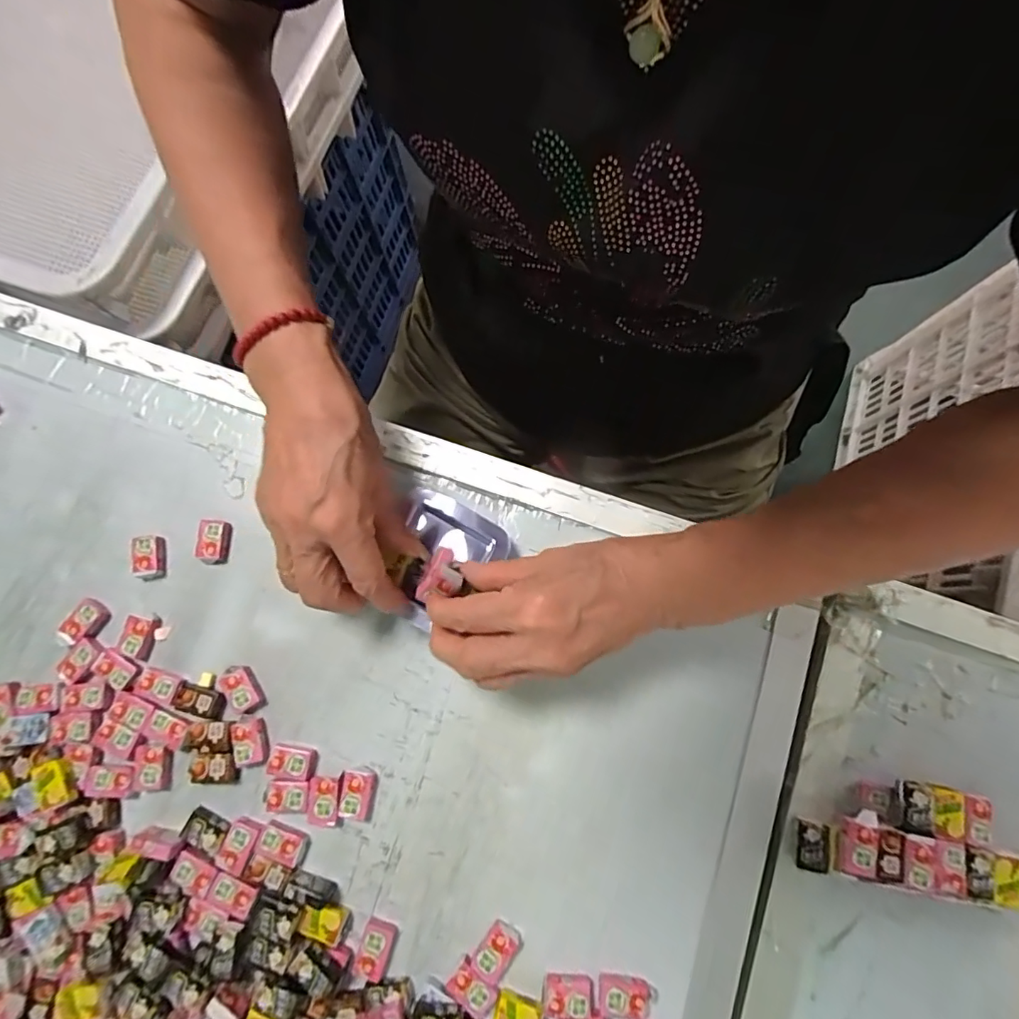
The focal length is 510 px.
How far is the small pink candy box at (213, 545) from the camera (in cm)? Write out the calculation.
Endpoints: (213, 519), (213, 565)
Physical span: about 3.0 cm
Apparent span = 565 - 519 = 46 px
Depth = focal length * physical span / apparent span = 510 * 3.0 / 46 = 33.3 cm
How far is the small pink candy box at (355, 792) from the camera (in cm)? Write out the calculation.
Endpoints: (357, 769), (357, 822)
Physical span: about 3.1 cm
Apparent span = 822 - 769 = 53 px
Depth = focal length * physical span / apparent span = 510 * 3.1 / 53 = 29.8 cm
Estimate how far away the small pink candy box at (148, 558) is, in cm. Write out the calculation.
Endpoints: (148, 535), (148, 581)
Physical span: about 3.0 cm
Apparent span = 581 - 535 = 46 px
Depth = focal length * physical span / apparent span = 510 * 3.0 / 46 = 33.3 cm
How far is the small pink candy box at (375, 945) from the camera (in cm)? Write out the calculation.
Endpoints: (385, 919), (364, 982)
Physical span: about 3.7 cm
Apparent span = sqrt((385 - 364)^2 + (982 - 919)^2) = 66 px
Depth = focal length * physical span / apparent span = 510 * 3.7 / 66 = 28.6 cm
